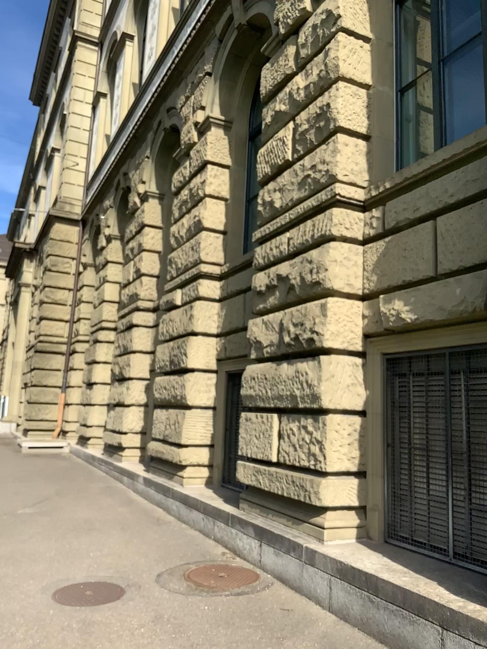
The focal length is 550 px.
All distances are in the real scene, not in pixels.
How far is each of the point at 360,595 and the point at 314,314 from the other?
89.2 inches

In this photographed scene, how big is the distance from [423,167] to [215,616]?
365 cm

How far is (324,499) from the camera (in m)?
4.48

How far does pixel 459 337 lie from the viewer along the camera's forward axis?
398 cm

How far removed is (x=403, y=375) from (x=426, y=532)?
1.23 metres

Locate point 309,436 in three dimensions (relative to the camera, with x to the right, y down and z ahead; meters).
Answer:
(0.58, 1.03, 4.72)

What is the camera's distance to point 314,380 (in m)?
4.75

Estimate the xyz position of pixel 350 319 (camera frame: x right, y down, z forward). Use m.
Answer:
(0.94, 0.02, 4.75)

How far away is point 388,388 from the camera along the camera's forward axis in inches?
183

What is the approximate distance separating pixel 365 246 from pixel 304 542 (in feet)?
8.40

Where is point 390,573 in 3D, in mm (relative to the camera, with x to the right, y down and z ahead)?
(988, 1705, 3639)

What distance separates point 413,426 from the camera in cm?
440

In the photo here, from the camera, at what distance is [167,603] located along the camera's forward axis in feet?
12.7

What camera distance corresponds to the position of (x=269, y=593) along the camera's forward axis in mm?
4152

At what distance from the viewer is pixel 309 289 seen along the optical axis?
16.2ft

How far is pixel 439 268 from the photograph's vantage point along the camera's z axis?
4.06 metres
